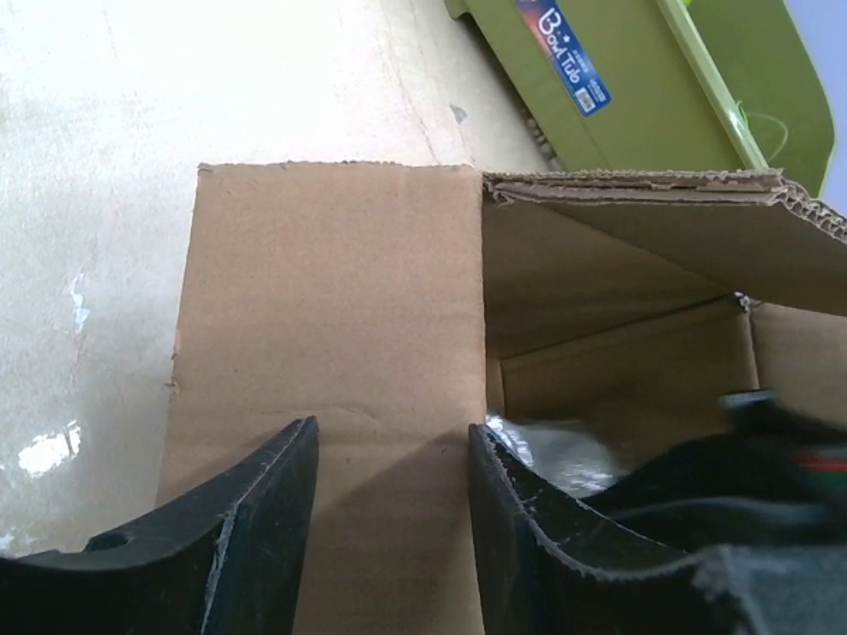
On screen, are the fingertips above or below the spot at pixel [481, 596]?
Above
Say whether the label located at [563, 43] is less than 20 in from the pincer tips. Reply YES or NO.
YES
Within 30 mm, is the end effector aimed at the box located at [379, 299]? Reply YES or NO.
YES
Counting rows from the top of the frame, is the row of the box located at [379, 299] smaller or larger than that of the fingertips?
Smaller
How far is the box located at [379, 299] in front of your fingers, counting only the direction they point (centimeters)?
Approx. 3.5 cm
